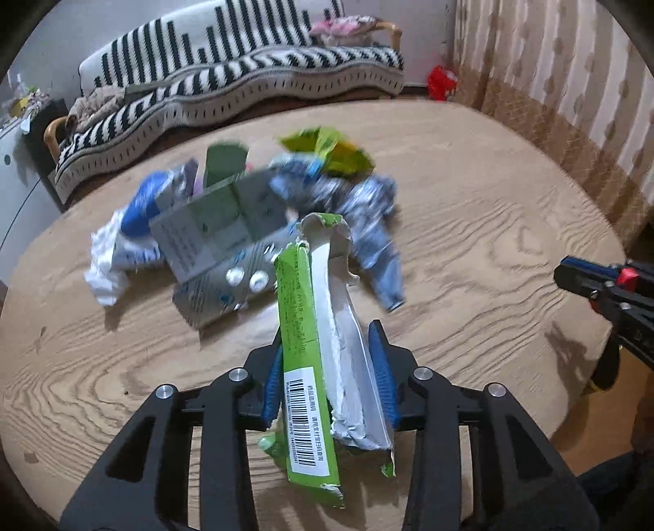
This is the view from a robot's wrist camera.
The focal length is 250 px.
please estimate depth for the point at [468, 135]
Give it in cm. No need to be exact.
~34 cm
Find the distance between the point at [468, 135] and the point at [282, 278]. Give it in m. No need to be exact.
~0.41 m
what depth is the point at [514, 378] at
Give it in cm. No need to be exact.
~13 cm
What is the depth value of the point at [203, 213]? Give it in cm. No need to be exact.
~16 cm
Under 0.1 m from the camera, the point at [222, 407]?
yes
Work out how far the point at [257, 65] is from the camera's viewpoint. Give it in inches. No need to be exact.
~27 in
